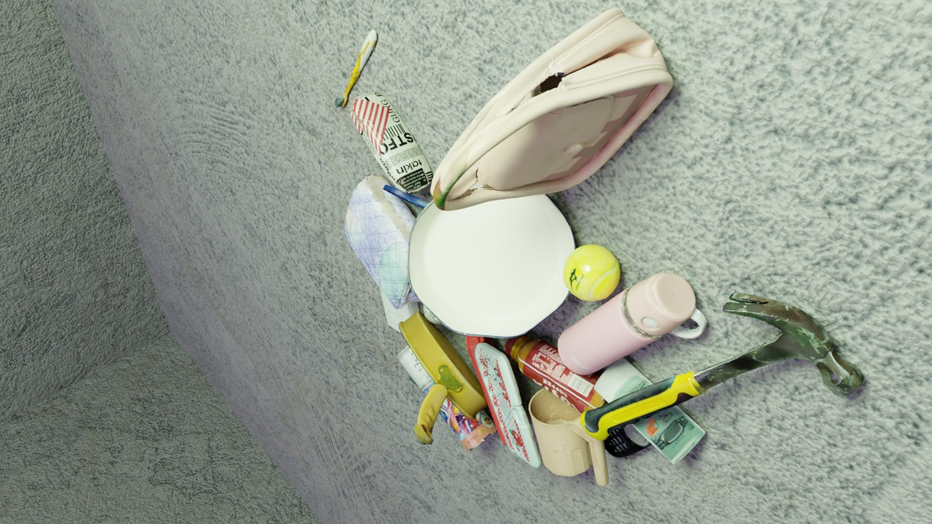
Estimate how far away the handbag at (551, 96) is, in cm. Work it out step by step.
Edge pixels: (442, 210), (643, 29)
Real size across the line of sight ≈ 25.1 cm
Size in pixels = √((643 - 442)² + (210 - 29)²) = 270 px
Focal length ≈ 670 px
Distance from the camera = focal length · real size / size in pixels = 670 · 25.1 / 270 = 62.3 cm
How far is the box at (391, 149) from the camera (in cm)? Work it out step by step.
Edge pixels: (360, 96), (421, 190)
Real size across the line of sight ≈ 16.2 cm
Size in pixels = √((421 - 360)² + (190 - 96)²) = 112 px
Distance from the camera = focal length · real size / size in pixels = 670 · 16.2 / 112 = 96.9 cm
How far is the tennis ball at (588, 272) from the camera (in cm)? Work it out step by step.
Edge pixels: (563, 273), (621, 273)
Real size across the line of sight ≈ 6.7 cm
Size in pixels = 621 - 563 = 58 px
Distance from the camera = focal length · real size / size in pixels = 670 · 6.7 / 58 = 77.4 cm
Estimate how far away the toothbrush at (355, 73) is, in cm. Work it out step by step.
Edge pixels: (376, 31), (337, 107)
Real size across the line of sight ≈ 12.7 cm
Size in pixels = √((376 - 337)² + (107 - 31)²) = 85 px
Distance from the camera = focal length · real size / size in pixels = 670 · 12.7 / 85 = 100.1 cm
